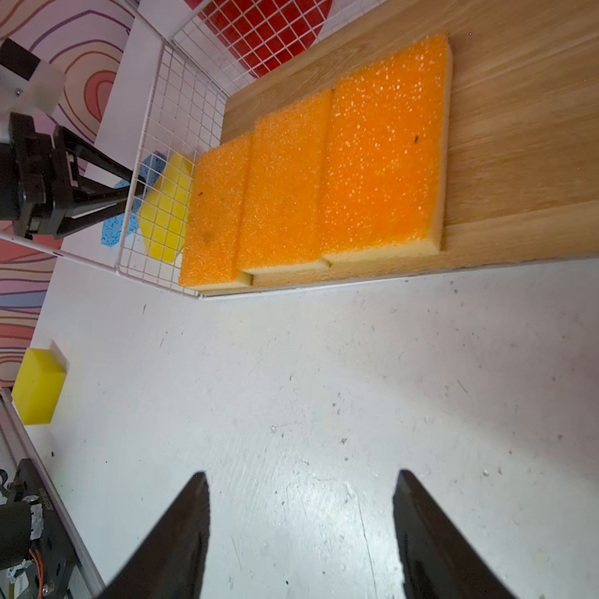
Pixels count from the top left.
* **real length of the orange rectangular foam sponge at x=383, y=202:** 11.4 centimetres
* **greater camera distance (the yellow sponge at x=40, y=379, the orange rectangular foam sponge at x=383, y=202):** The yellow sponge
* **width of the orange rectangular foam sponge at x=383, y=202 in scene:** 7.1 centimetres
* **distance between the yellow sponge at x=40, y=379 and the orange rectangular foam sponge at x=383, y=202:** 49.3 centimetres
